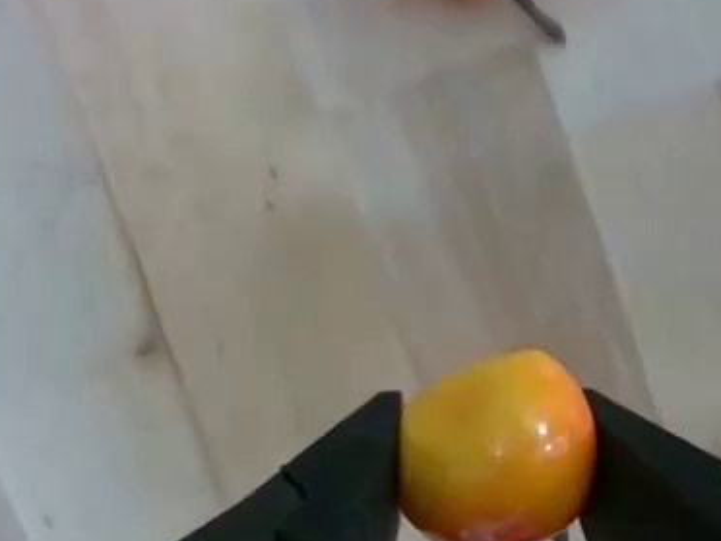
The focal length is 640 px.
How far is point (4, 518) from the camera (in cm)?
13.3
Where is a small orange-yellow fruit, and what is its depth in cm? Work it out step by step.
Location: (497, 450)
Edge pixels: (399, 432), (592, 476)
Size in pixels = √((592 - 399)² + (476 - 432)²) = 198 px
True size ≈ 2.7 cm
Distance from the camera = focal length · true size / size in pixels = 640 · 2.7 / 198 = 8.7 cm
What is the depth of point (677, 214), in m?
0.122
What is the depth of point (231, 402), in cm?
12.9
